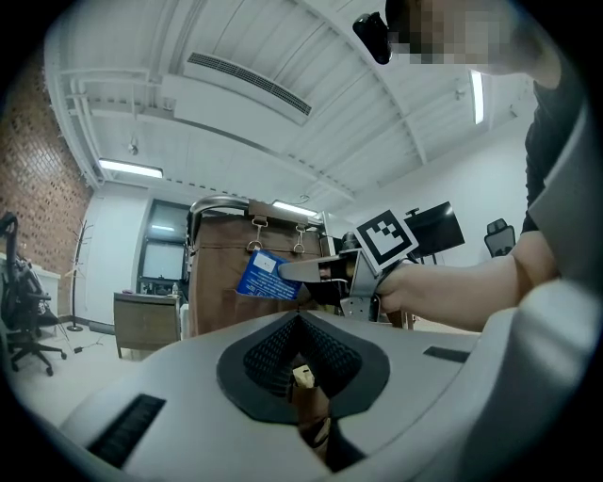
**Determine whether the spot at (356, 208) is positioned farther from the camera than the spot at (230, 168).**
yes

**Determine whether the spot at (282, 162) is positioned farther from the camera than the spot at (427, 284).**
yes

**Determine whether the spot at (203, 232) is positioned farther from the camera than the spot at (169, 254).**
no

